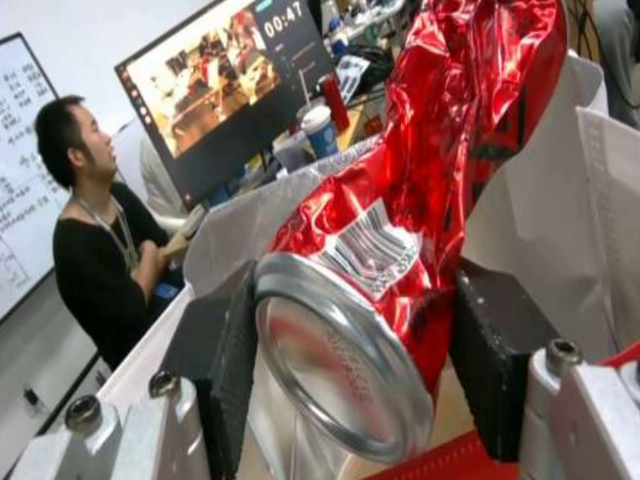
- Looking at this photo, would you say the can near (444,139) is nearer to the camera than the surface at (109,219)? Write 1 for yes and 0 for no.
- 1
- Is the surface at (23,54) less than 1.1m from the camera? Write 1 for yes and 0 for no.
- 0
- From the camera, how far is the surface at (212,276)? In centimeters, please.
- roughly 34.3cm
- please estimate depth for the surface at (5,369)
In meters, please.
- roughly 2.104m
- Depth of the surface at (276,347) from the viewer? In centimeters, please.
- roughly 12.2cm
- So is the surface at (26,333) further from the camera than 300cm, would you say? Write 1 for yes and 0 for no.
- 0
